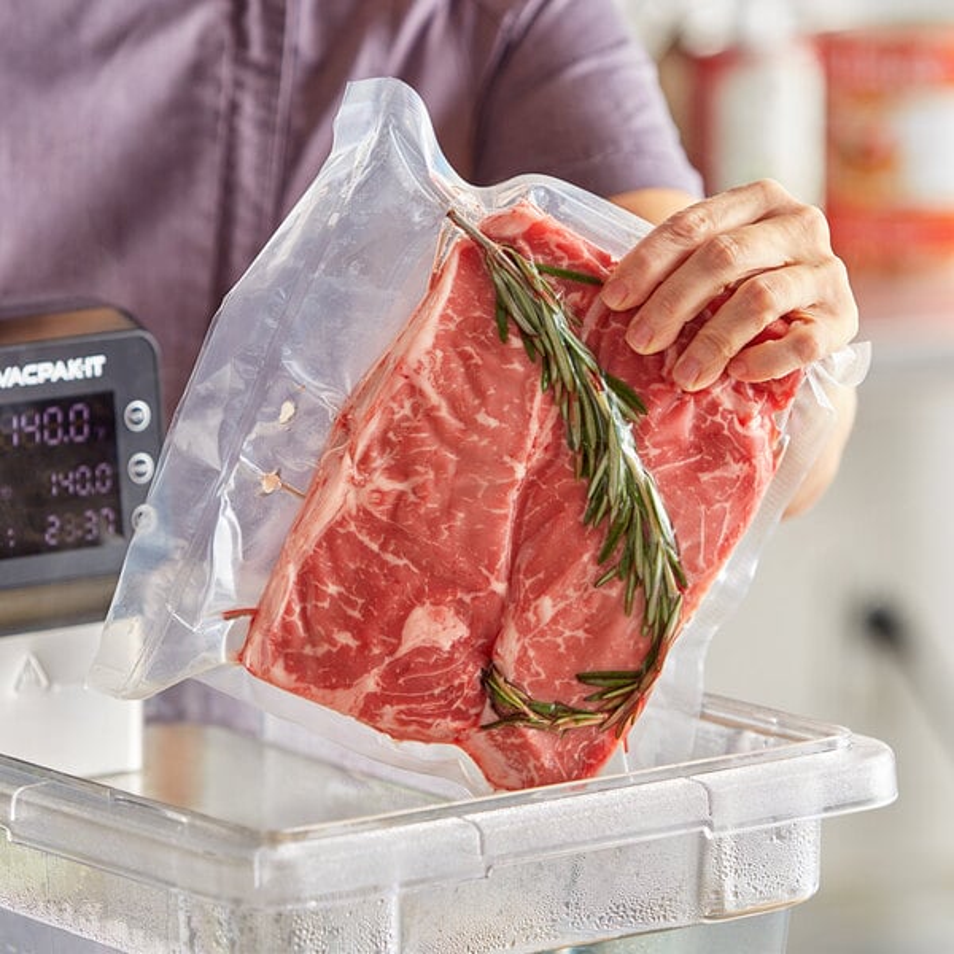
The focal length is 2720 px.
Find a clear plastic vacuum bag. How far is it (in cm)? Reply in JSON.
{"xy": [307, 417], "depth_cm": 102.9}
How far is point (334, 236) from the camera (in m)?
1.03
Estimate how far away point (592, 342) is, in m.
1.02
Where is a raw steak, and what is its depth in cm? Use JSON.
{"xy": [495, 523], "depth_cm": 100.8}
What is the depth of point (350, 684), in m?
1.02
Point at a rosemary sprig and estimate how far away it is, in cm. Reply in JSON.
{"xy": [604, 476], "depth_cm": 100.2}
